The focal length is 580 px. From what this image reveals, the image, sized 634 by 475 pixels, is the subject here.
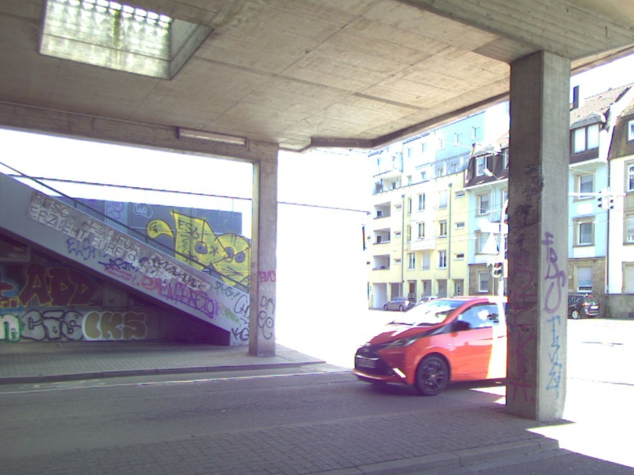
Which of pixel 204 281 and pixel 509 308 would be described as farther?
pixel 204 281

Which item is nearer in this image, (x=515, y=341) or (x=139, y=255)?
(x=515, y=341)

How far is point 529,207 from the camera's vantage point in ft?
21.0

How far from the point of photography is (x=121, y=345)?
45.4 feet

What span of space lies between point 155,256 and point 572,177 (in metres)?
38.0

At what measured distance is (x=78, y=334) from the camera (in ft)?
49.2

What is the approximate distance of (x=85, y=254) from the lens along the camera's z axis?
44.2 ft

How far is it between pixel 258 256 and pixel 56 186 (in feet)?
18.7

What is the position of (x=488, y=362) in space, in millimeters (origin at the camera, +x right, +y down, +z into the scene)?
(2675, 1878, 8790)

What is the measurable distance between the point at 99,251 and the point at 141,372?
12.1 feet

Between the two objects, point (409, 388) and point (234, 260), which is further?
point (234, 260)

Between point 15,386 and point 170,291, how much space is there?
213 inches

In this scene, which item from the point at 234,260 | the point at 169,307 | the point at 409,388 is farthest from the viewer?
the point at 234,260

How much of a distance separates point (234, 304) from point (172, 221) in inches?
122

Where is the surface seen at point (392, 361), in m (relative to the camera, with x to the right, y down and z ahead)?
(1.20, 1.91, 9.09)

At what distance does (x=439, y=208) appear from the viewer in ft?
188

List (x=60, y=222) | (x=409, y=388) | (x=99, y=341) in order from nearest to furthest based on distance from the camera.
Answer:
(x=409, y=388) < (x=60, y=222) < (x=99, y=341)

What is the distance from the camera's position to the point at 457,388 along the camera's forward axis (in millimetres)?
8439

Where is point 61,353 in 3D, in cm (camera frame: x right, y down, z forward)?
(-552, 242, 1252)

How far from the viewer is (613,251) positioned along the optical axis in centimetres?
4024

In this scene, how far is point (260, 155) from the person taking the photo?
1377 centimetres

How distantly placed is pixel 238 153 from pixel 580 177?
123 feet

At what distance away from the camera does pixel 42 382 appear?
9.65m
